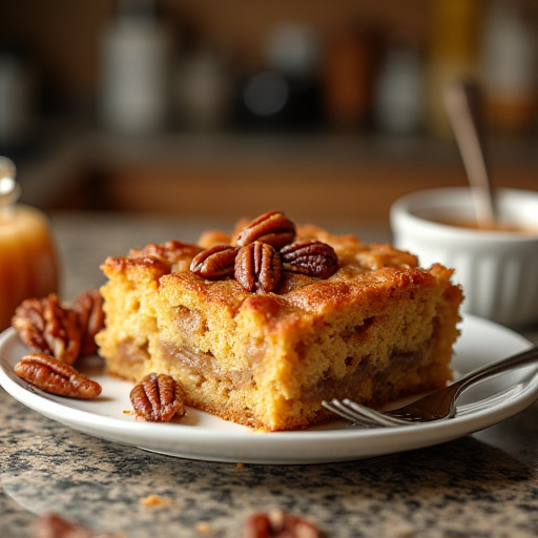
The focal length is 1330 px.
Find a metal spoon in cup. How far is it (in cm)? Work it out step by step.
Pixel: (472, 146)
Edge pixels: (459, 82), (489, 228)
Apparent span = sqrt((489 - 459)^2 + (228 - 82)^2) = 149 px
Physical span: about 6.4 cm
Distance from the camera = focal length * physical span / apparent span = 1330 * 6.4 / 149 = 57.1 cm
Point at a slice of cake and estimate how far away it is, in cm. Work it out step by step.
Pixel: (280, 323)
Edge pixels: (106, 313), (456, 329)
Apparent span = sqrt((456 - 106)^2 + (329 - 313)^2) = 350 px
Physical span: about 11.2 cm
Distance from the camera = focal length * physical span / apparent span = 1330 * 11.2 / 350 = 42.6 cm
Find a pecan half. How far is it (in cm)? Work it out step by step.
Pixel: (56, 376)
Edge pixels: (17, 363), (100, 393)
Apparent span = sqrt((100 - 17)^2 + (393 - 363)^2) = 88 px
Physical span: about 2.8 cm
Distance from the camera = focal length * physical span / apparent span = 1330 * 2.8 / 88 = 42.3 cm
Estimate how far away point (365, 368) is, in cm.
42.4
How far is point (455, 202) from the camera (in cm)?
57.5
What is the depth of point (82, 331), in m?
0.462
